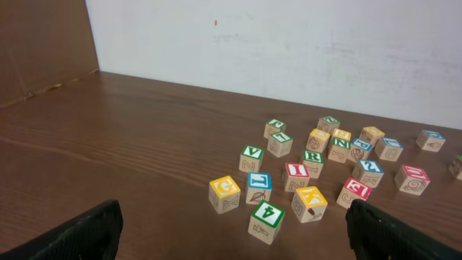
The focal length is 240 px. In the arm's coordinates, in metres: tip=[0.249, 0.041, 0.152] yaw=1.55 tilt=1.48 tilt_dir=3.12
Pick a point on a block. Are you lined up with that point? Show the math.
Block: pixel (267, 217)
Going straight down, the gripper lands: below the image
Offset right in the image: about 0.052 m
Offset up in the image: about 0.109 m
Image right, in the arm's axes = (cos(yaw), sin(yaw)) = (cos(1.55), sin(1.55)) = (0.021, 1.000)
Image up, in the arm's axes = (-sin(yaw), cos(yaw)) = (-1.000, 0.021)
Move = offset right * image right + offset up * image up = 0.052 * (0.021, 1.000) + 0.109 * (-1.000, 0.021) = (-0.108, 0.054) m
Target = tip + move = (0.249, 0.041) + (-0.108, 0.054) = (0.141, 0.095) m
Distance to move = sqrt((-0.108)^2 + 0.054^2) = 0.121 m
Lined up (within 0.02 m)? 0.121 >= 0.02, so no
